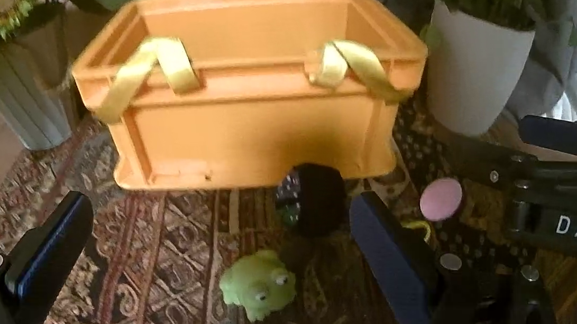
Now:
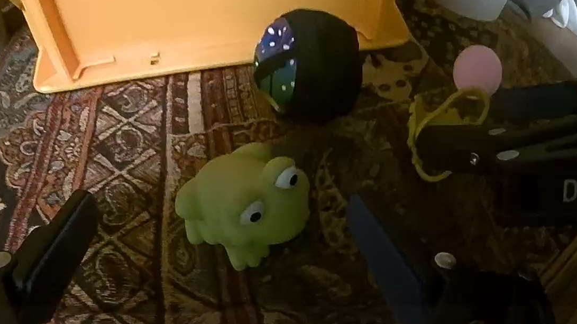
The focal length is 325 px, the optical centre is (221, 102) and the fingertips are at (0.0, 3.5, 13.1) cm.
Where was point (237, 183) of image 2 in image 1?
[255, 275]
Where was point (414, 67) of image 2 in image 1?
[395, 190]
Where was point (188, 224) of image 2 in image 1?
[224, 293]
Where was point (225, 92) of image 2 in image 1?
[255, 206]
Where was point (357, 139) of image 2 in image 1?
[338, 248]
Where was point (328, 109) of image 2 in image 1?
[319, 232]
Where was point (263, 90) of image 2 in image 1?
[279, 215]
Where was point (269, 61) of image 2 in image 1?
[284, 200]
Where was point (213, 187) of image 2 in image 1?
[241, 274]
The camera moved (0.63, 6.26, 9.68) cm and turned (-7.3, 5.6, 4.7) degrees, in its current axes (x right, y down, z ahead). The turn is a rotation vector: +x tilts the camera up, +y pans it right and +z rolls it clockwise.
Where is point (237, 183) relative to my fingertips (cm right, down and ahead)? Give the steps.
Match in image 1: (255, 275)
Lens distortion: too large to triangulate
Estimated depth ≈ 11.5 cm
Right of the camera = (x − centre x) × depth ÷ focal length = (237 − 221) × 11.5 ÷ 325 = 0.6 cm
Down from the camera = (y − centre y) × depth ÷ focal length = (183 − 102) × 11.5 ÷ 325 = 2.9 cm
Offset = (right, down, depth) − fingertips = (0.6, 2.9, 11.5) − (0.0, 3.5, 13.1) = (0.6, -0.6, -1.6) cm
Between the fingers? yes
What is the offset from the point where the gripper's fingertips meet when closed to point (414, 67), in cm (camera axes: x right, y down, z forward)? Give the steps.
Match in image 1: (395, 190)
Lens distortion: too large to triangulate
Estimated depth ≈ 21.2 cm
Right of the camera ≈ 14.5 cm
Down from the camera ≈ -2.6 cm
Offset = (right, down, depth) − fingertips = (14.5, -2.6, 21.2) − (0.0, 3.5, 13.1) = (14.5, -6.1, 8.1) cm
Between the fingers? no
